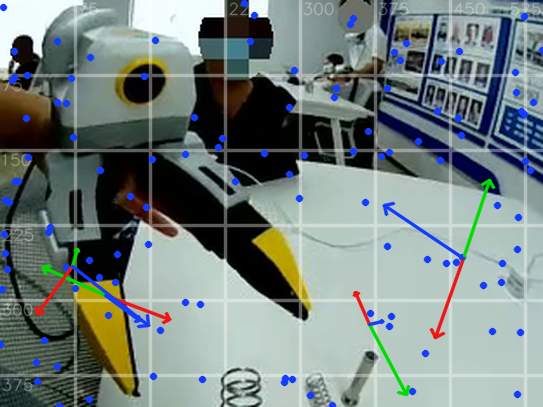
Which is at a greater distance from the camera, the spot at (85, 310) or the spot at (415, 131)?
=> the spot at (415, 131)
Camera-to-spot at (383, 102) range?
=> 450.4 cm
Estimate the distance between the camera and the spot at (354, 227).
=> 61.2 cm
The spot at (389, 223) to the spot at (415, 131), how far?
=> 353.2 cm
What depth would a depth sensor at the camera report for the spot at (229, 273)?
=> 43.2 cm
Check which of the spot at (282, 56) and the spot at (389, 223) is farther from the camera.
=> the spot at (282, 56)
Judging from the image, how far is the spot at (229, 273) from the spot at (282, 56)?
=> 452.3 cm
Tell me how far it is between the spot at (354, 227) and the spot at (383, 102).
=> 433.7 cm
